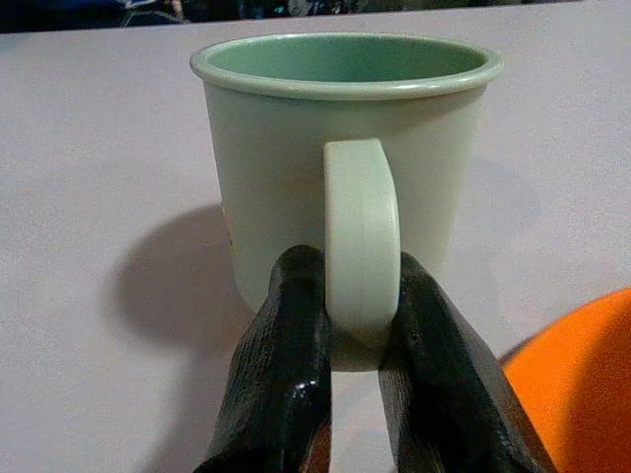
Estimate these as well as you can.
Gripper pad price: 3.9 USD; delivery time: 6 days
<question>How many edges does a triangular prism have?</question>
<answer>Nine edges</answer>
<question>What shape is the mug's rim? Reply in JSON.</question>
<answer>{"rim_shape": "round"}</answer>
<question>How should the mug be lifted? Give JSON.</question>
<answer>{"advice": "Grip the handle firmly and keep the mug upright while lifting"}</answer>
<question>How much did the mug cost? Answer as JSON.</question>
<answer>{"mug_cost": null, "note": "can't tell from the photo"}</answer>
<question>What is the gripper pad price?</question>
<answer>3.9 USD</answer>
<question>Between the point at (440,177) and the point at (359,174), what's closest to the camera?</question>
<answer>The point at (359,174)</answer>
